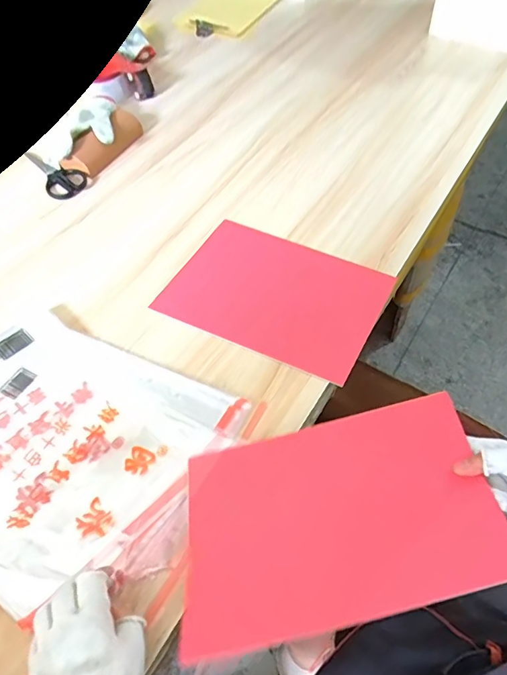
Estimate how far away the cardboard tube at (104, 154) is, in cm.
84.8
